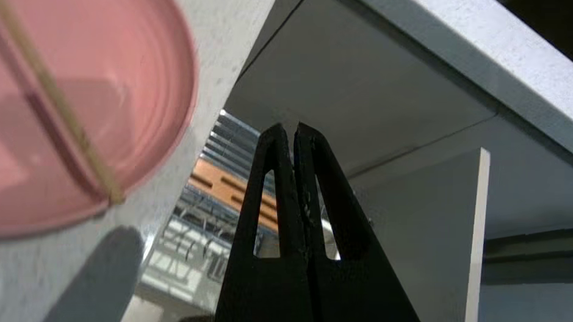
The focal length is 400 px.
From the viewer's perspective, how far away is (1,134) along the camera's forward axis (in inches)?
9.19

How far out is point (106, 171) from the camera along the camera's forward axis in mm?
238

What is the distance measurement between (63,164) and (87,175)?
17mm

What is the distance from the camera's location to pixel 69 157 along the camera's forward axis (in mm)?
249

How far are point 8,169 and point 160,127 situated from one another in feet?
0.322

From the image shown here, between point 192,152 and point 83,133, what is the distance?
0.077 m

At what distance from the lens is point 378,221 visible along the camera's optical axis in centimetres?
63.4

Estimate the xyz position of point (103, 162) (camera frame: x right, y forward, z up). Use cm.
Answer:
(-11.6, 24.1, -0.1)

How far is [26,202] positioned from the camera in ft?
0.740

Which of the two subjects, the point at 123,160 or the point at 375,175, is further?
the point at 375,175

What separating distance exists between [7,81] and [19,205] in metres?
0.084

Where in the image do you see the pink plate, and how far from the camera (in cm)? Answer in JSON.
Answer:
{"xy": [13, 90], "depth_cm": 24.3}

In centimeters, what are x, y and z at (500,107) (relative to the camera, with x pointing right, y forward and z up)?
(29.5, 57.4, 7.5)

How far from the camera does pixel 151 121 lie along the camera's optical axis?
0.279m

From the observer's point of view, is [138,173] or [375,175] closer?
[138,173]

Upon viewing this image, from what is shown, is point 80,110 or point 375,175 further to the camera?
point 375,175

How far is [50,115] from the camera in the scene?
0.251 m

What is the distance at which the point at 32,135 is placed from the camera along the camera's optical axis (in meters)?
0.242

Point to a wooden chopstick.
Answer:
(39, 72)
